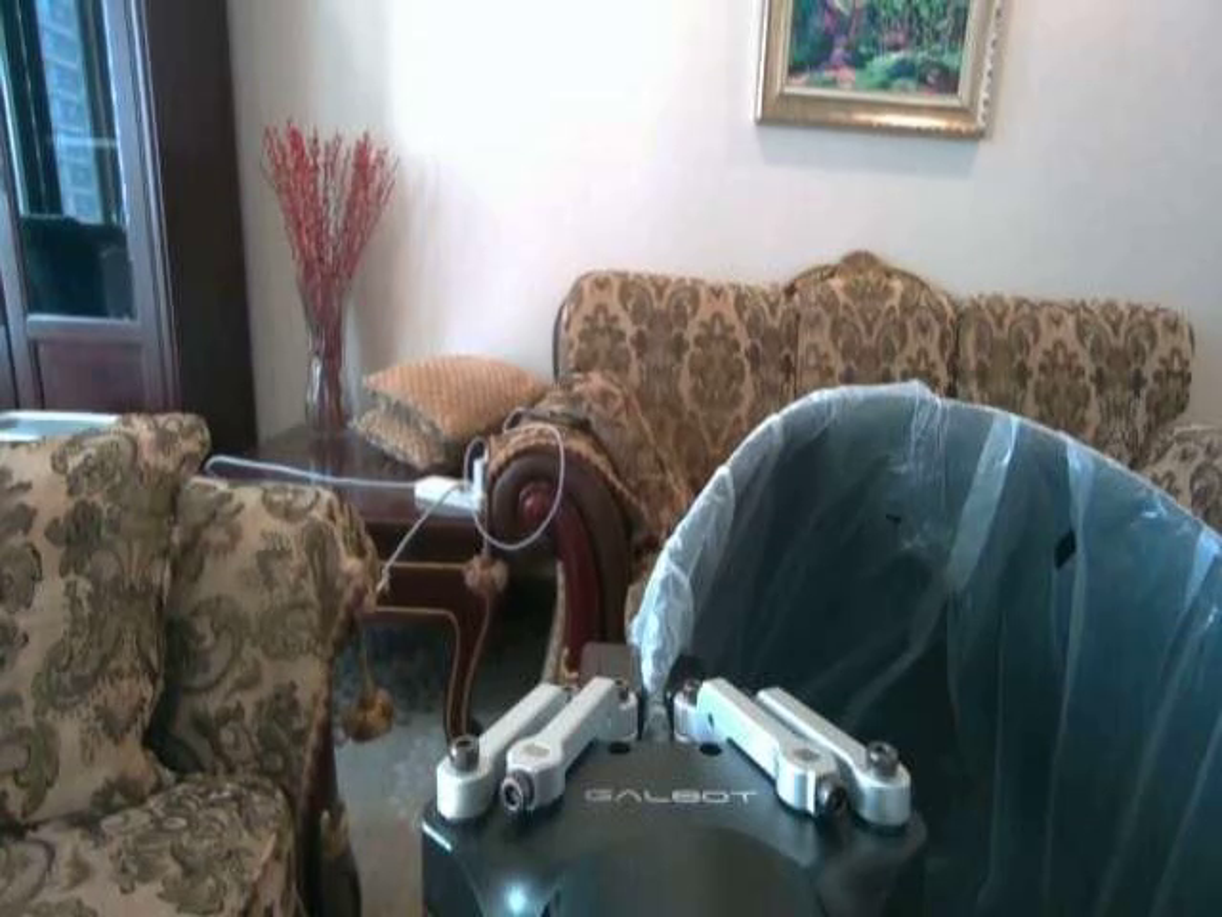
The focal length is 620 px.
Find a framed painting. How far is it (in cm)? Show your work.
Location: (875, 65)
Edge pixels: (762, 53), (991, 69)
Apparent span = √((991 − 762)² + (69 − 53)²) = 230 px
Real span ≈ 79.2 cm
Distance from the camera = focal length × real span / apparent span = 620 × 79.2 / 230 = 213.5 cm
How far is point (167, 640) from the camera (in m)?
0.844
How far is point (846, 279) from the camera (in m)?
2.041
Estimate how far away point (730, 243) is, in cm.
223.2
